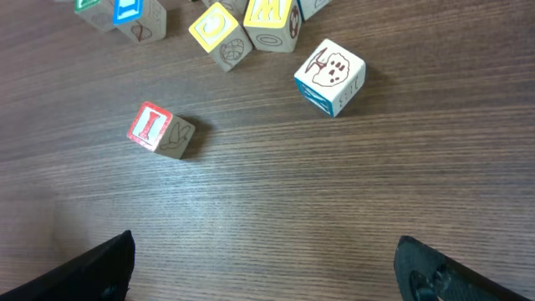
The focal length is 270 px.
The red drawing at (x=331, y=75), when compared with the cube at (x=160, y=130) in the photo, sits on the right.
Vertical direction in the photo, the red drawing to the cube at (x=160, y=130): down.
